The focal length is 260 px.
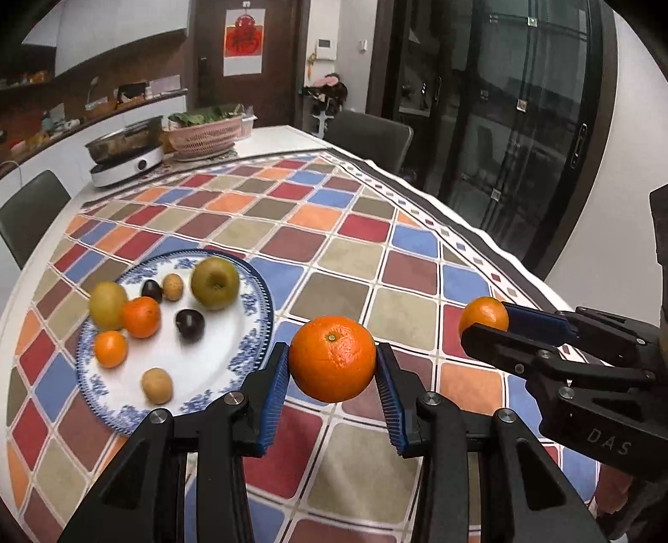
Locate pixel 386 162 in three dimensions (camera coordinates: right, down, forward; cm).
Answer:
(13.8, -28.9, 64.4)

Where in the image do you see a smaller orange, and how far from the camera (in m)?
(482, 315), 0.128 m

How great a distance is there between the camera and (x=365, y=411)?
0.172 metres

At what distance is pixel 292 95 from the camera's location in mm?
1903

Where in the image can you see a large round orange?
[332, 358]

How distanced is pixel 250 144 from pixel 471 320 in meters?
0.807

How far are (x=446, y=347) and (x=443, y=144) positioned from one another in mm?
1466

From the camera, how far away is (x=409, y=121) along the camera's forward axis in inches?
70.22

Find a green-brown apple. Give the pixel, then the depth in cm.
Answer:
(214,282), 21.0 cm

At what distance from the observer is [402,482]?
0.130 metres

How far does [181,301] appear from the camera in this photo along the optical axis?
0.760 feet

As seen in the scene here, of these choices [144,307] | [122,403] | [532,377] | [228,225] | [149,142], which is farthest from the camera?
[149,142]

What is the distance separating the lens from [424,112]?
1.861m

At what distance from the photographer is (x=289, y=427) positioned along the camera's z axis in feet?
0.518

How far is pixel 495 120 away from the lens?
0.947m

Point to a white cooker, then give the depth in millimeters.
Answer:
[126,170], 481 millimeters

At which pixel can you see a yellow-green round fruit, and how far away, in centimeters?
(107, 305), 17.3 centimeters

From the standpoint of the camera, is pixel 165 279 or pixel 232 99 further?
pixel 232 99

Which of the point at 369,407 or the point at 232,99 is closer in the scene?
the point at 369,407

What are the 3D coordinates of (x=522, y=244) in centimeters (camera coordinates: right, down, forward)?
(92.4, -14.2, 104.2)

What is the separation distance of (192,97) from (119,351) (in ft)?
6.920

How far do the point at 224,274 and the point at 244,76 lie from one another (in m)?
2.284
